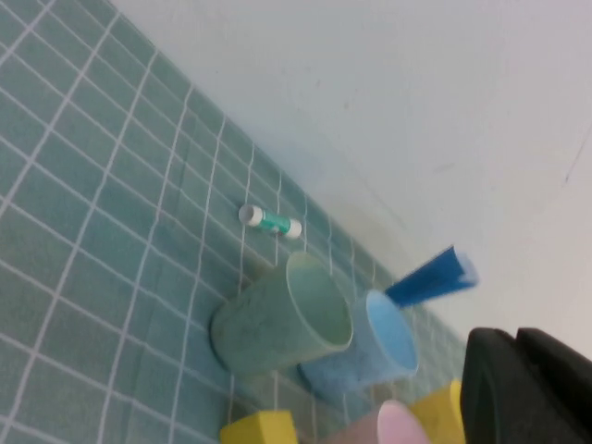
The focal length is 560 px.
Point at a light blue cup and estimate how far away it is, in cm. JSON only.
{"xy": [381, 355], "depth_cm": 43.8}
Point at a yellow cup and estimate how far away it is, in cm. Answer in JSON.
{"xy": [264, 427], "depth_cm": 35.3}
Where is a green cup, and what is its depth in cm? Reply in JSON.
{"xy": [290, 319], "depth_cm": 36.8}
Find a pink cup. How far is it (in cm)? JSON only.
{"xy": [391, 425], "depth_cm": 40.0}
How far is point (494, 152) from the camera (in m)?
0.66
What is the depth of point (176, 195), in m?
0.47
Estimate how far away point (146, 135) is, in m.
0.48
